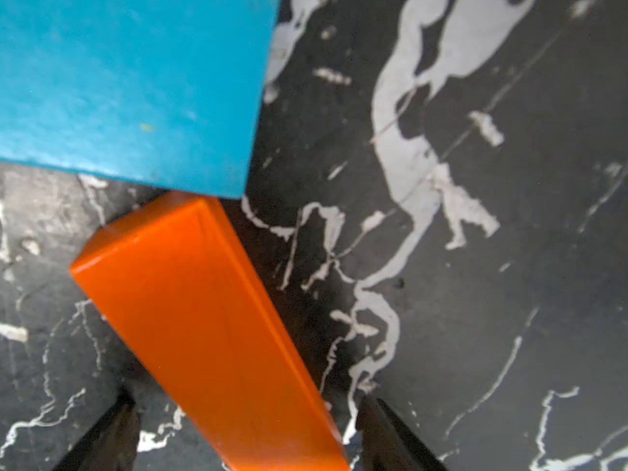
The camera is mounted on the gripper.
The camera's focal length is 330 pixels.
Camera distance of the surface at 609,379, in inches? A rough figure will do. 5 inches
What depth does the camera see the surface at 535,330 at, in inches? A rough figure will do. 4 inches
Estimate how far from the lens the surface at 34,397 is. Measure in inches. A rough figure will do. 3 inches
